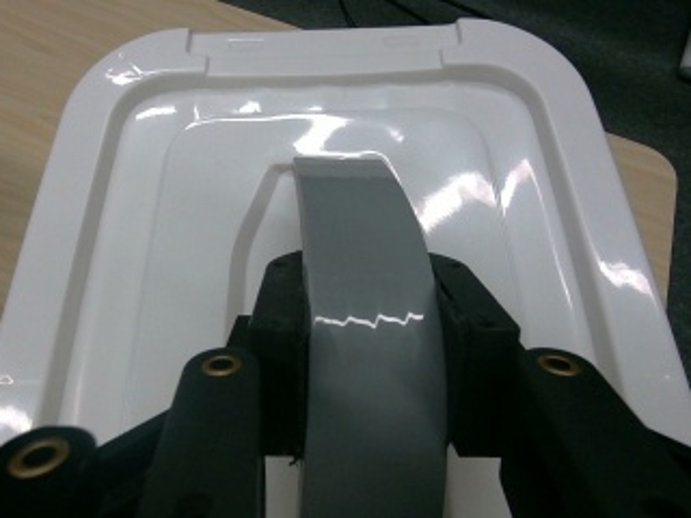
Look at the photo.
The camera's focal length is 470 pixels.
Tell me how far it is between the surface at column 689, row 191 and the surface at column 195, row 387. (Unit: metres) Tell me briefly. Estimated: 1.427 metres.
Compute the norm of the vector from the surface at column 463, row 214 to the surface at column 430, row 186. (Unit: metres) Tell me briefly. approx 0.013 metres
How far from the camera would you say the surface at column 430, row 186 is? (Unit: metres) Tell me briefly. Around 0.134 metres.
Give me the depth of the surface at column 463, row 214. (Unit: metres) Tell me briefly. The camera is 0.127 metres from the surface at column 463, row 214.
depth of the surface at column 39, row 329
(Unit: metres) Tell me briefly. Estimated at 0.100 metres.
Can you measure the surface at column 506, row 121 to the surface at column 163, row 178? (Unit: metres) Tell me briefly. I get 0.107 metres.
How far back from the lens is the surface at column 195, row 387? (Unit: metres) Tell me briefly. Roughly 0.063 metres.
